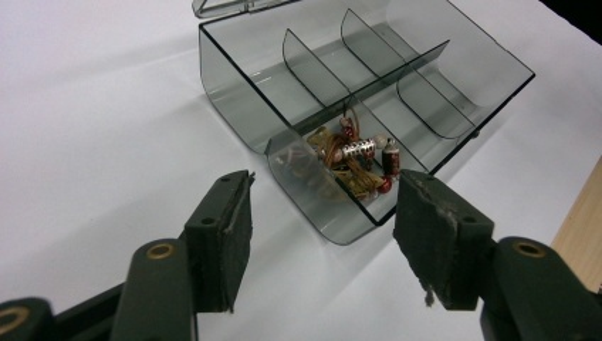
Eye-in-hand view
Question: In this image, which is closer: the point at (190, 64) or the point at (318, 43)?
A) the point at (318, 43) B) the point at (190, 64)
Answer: B)

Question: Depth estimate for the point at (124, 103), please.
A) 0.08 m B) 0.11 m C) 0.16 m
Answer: C)

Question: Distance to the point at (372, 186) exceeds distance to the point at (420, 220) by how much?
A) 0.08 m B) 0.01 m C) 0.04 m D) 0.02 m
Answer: A)

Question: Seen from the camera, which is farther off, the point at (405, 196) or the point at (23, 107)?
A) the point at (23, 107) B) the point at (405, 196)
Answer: A)

